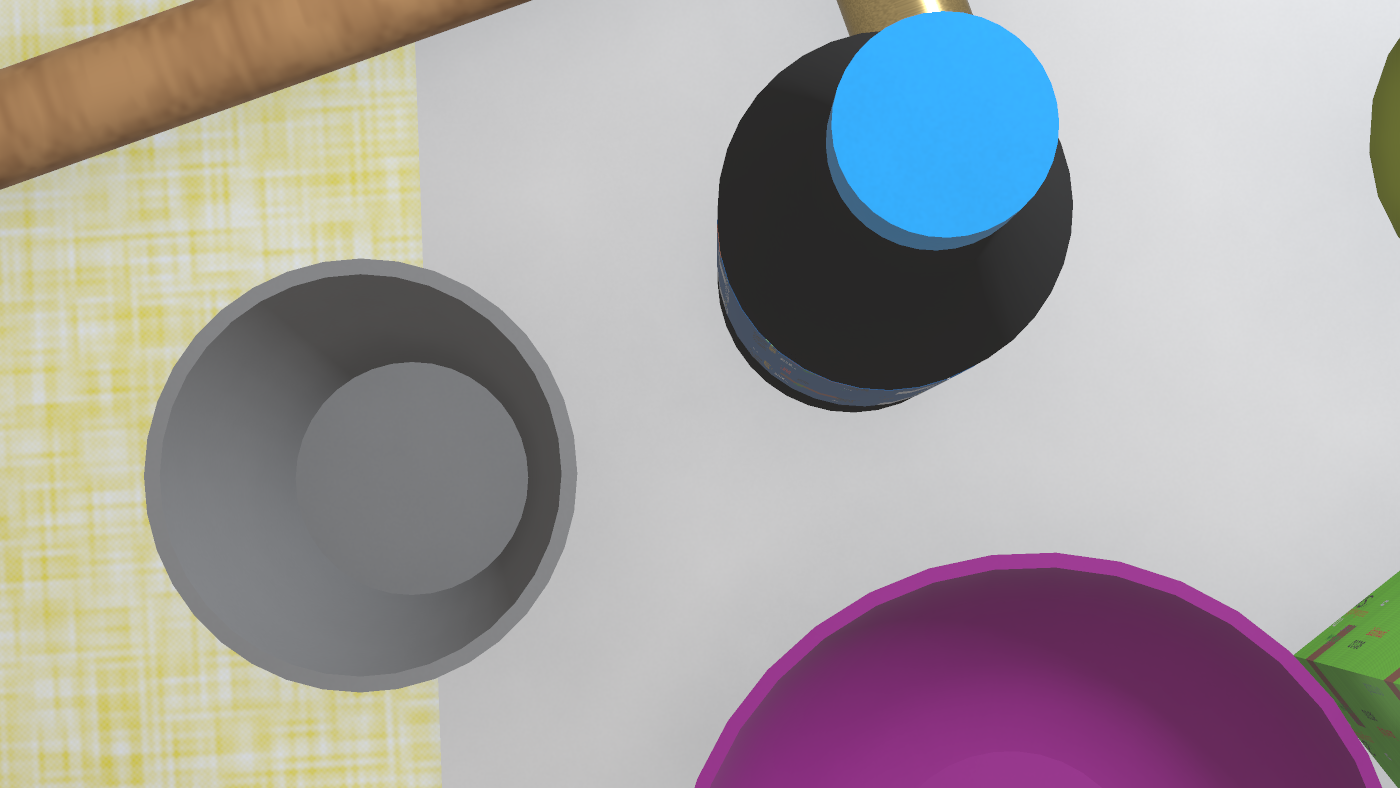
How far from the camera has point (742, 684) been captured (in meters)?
0.558

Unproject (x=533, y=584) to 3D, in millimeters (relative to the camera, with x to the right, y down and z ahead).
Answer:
(-32, 36, 475)

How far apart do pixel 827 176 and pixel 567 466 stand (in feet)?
0.438

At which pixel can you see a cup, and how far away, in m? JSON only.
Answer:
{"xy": [360, 475], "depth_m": 0.556}

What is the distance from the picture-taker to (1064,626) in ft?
1.755

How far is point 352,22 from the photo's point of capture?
541mm

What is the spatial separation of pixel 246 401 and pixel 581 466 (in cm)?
8.2

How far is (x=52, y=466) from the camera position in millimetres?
562

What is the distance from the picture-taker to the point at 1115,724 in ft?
1.803

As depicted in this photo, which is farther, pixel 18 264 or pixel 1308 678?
pixel 18 264

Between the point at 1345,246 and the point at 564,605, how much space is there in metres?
0.192

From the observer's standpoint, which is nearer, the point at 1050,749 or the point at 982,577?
the point at 982,577

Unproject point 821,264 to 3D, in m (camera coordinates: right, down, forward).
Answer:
(0.019, -0.020, 0.392)

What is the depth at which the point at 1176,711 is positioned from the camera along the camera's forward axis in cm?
54.1

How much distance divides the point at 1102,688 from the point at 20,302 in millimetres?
255

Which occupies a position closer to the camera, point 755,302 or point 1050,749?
point 755,302

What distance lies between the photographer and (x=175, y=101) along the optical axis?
21.35 inches

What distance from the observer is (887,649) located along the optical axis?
0.533 m
